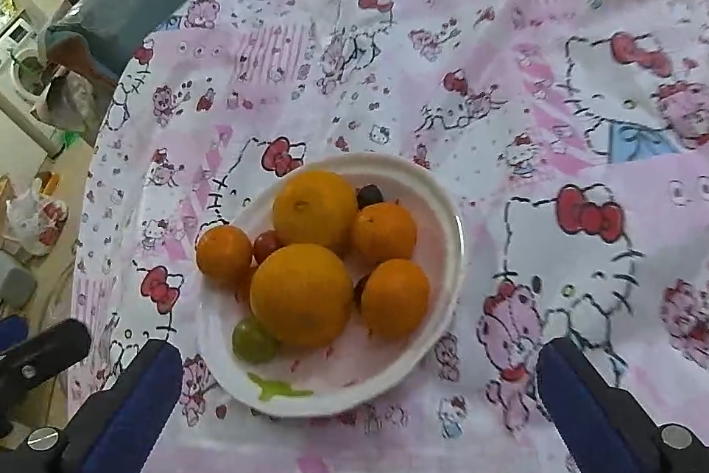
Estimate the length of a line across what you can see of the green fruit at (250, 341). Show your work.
Physical size ≈ 3.2 cm
Edge pixels: (235, 326), (270, 360)
Size in the image = √((270 − 235)² + (360 − 326)²) = 49 px
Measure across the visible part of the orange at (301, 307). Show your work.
Physical size ≈ 6.2 cm
Edge pixels: (301, 244), (301, 346)
Size in the image = 346 − 244 = 102 px
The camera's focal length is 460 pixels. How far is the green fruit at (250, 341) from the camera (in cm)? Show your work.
Depth = focal length × physical size / size in the image = 460 × 3.2 / 49 = 30.0 cm
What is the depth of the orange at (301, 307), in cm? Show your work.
Depth = focal length × physical size / size in the image = 460 × 6.2 / 102 = 28.0 cm
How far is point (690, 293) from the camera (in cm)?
19.9
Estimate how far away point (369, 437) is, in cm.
23.6
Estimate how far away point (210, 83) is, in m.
0.501
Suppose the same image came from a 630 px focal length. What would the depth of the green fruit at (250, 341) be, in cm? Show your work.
Depth = focal length × physical size / size in the image = 630 × 3.2 / 49 = 41.1 cm
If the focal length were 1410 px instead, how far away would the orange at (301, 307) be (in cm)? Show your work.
Depth = focal length × physical size / size in the image = 1410 × 6.2 / 102 = 85.7 cm
